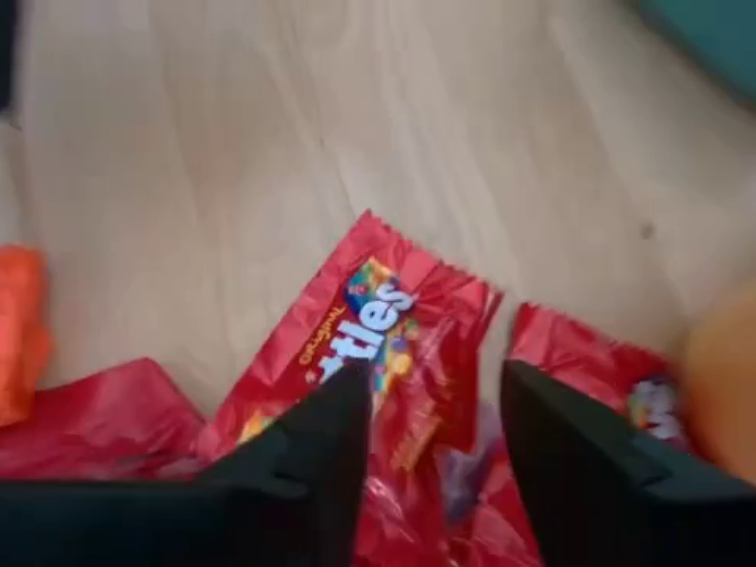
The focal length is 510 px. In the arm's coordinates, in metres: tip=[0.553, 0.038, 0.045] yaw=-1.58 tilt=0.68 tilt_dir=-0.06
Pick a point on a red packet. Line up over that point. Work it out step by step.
Red packet: at (392, 309)
Where the gripper would land: (424, 390)
Error right in the picture: about -0.008 m
Error up in the picture: about 0.024 m
Picture right, in the arm's axes = (cos(yaw), sin(yaw)) = (cos(-1.58), sin(-1.58)) = (-0.009, -1.000)
Picture up, in the arm's axes = (-sin(yaw), cos(yaw)) = (1.000, -0.009)
Move = error right * picture right + error up * picture up = -0.008 * (-0.009, -1.000) + 0.024 * (1.000, -0.009) = (0.024, 0.008) m
Goal = tip + move = (0.553, 0.038) + (0.024, 0.008) = (0.577, 0.046) m
Length of the move = sqrt(0.024^2 + 0.008^2) = 0.025 m
Lined up before the move (within 0.02 m)? 0.025 >= 0.02, so no
